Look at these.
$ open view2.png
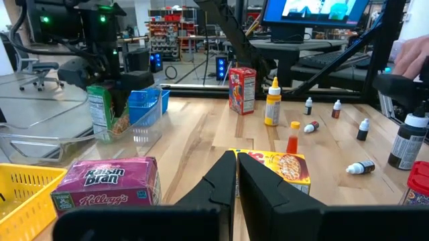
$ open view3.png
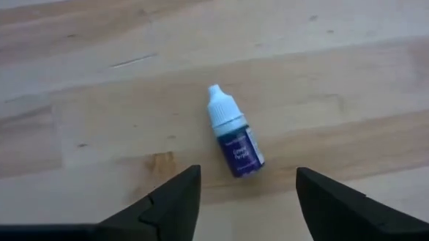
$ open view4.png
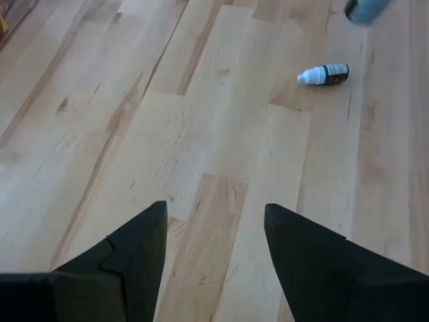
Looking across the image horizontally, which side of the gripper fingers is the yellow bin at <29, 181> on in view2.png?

left

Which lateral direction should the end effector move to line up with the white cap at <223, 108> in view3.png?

left

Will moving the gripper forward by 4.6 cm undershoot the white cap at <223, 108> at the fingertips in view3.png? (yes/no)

no

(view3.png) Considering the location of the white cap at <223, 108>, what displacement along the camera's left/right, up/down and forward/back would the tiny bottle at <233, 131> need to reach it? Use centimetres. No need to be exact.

1 cm left, 1 cm up, 0 cm forward

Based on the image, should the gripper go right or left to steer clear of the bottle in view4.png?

left

